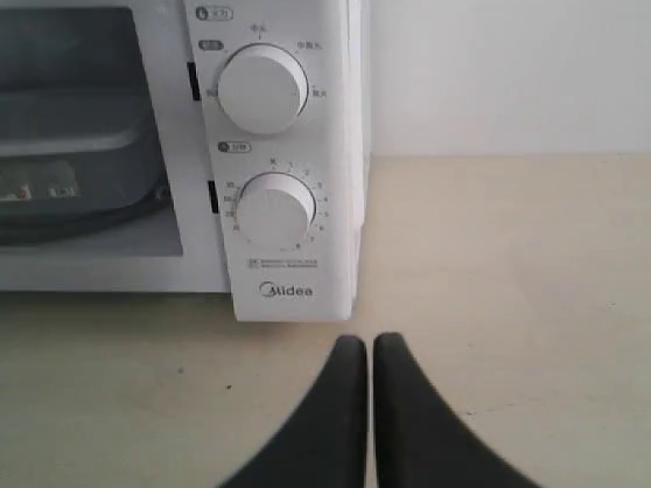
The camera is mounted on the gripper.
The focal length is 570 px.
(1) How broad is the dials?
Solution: 0.046 m
